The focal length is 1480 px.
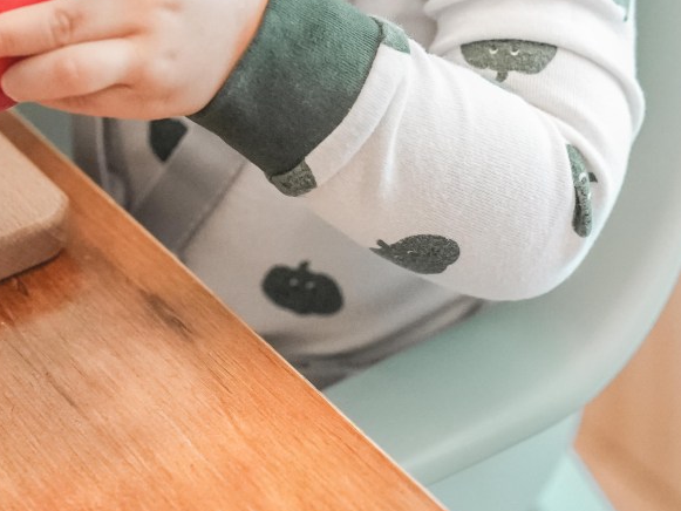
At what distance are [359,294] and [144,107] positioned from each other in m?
0.28

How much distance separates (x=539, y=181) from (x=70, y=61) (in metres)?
0.23

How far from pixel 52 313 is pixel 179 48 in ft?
0.37

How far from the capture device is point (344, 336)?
0.80 metres

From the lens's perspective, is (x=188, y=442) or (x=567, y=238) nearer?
(x=188, y=442)

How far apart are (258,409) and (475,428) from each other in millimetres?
197

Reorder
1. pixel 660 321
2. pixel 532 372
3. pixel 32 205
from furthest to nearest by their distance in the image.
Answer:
pixel 660 321 > pixel 532 372 > pixel 32 205

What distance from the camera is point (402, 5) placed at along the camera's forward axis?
28.5 inches

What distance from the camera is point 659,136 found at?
0.73 metres

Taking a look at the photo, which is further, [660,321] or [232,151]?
[660,321]

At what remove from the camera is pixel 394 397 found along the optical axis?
685 mm

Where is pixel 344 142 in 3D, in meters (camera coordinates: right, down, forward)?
(0.00, -0.04, 0.58)

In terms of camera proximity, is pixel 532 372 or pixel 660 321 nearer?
pixel 532 372

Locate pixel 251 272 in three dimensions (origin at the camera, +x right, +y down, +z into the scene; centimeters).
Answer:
(-5, 1, 80)

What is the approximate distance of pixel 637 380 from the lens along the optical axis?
1.53 m

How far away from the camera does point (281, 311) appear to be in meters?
0.81

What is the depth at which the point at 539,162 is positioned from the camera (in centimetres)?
63

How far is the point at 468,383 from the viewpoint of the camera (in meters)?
0.69

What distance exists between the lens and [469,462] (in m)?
0.67

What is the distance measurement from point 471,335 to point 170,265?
0.66 ft

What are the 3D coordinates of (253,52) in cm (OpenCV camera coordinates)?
(-3, -7, 54)

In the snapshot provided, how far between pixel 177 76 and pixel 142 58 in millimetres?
18

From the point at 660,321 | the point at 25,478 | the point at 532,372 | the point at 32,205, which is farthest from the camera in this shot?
the point at 660,321
